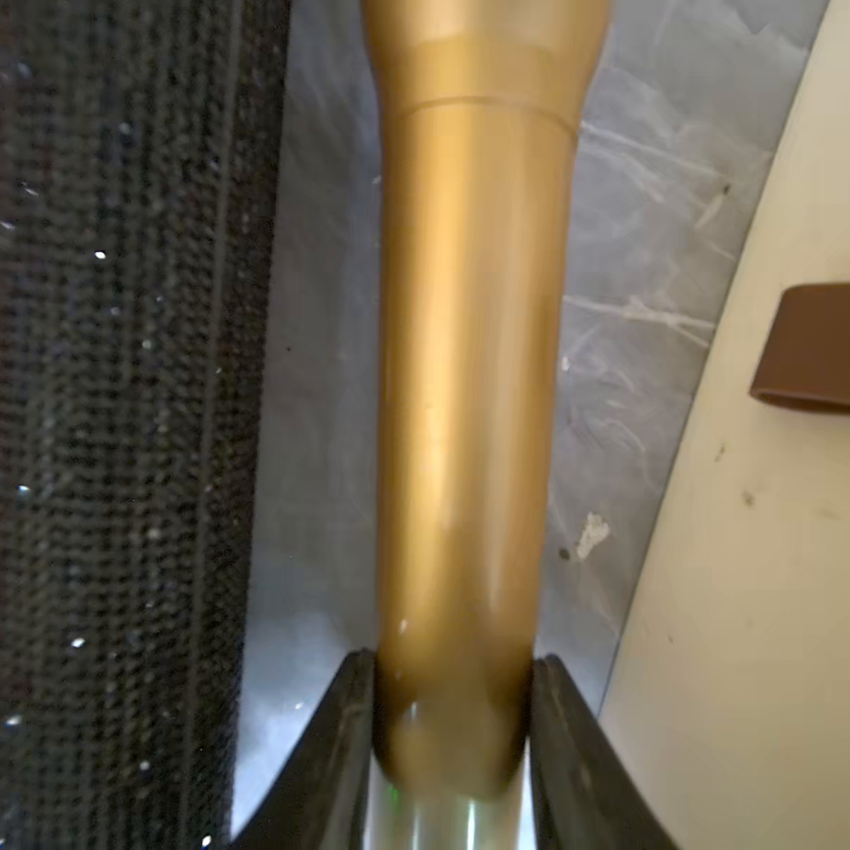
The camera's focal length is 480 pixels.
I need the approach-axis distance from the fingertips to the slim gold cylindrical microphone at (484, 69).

0.018 m.

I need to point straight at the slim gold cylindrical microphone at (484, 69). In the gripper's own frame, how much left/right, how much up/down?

0.006 m to the right / 0.098 m up.

